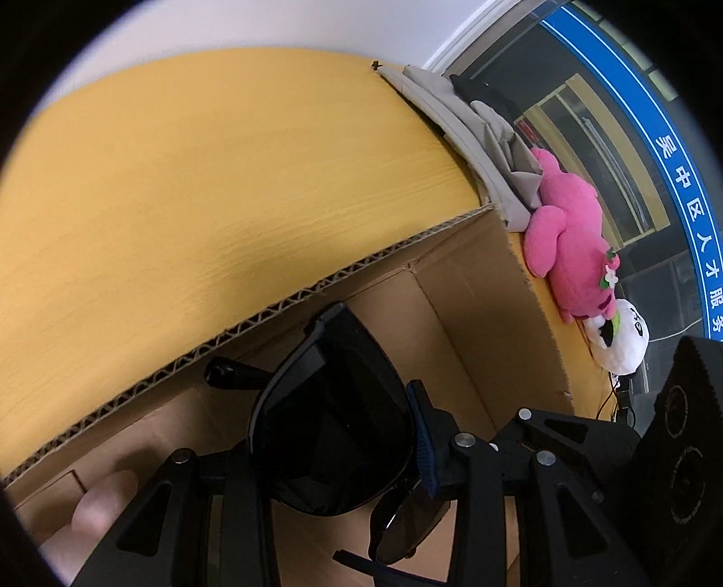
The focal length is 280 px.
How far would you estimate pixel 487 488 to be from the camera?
54 millimetres

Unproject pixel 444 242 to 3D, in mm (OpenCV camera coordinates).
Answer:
(53, -44, 170)

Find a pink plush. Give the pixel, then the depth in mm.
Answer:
[569,235], 311 mm

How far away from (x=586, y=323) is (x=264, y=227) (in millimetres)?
507

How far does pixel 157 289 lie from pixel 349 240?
13.4 centimetres

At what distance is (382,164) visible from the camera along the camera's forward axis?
245mm

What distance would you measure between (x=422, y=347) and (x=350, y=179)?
14.8cm

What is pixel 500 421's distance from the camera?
195 mm

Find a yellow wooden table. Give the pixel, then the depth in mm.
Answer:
(203, 180), 155 mm

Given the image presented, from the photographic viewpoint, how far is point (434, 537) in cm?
14.6

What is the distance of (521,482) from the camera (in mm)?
61

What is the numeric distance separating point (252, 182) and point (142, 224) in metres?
0.083

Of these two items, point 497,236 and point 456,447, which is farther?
point 497,236

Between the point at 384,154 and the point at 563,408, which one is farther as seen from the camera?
the point at 384,154

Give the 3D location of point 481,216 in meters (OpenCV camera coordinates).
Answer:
(0.068, -0.054, 0.143)

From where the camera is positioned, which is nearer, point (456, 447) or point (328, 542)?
point (456, 447)

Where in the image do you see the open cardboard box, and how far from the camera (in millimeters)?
(533, 307), 142 millimeters

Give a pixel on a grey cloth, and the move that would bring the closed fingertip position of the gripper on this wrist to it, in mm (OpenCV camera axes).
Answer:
(488,135), offset (184, -290, 185)

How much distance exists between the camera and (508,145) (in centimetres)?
32.1

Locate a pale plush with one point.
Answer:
(99, 505)

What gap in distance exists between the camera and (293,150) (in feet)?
0.655

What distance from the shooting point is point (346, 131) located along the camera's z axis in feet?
0.783

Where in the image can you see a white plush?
(619, 339)
